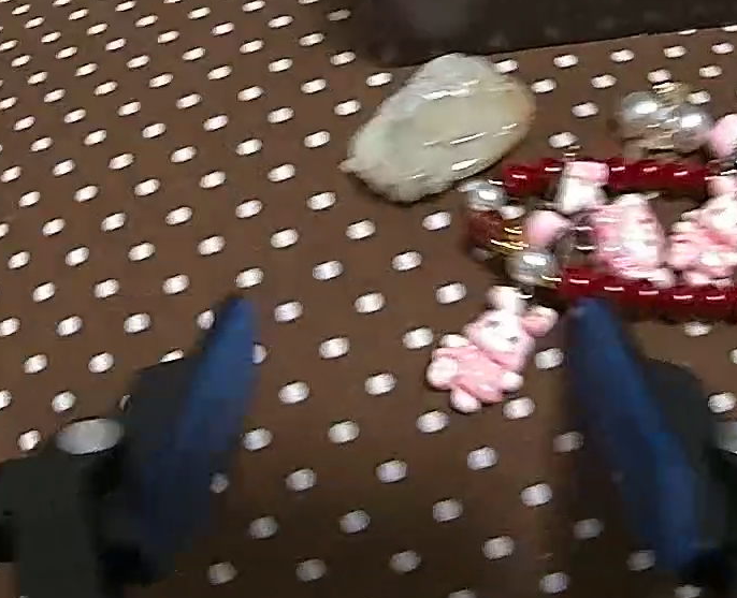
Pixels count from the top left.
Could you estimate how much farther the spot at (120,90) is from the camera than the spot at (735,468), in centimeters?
8.8

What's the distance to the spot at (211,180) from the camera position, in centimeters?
14.9

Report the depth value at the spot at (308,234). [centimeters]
13.9

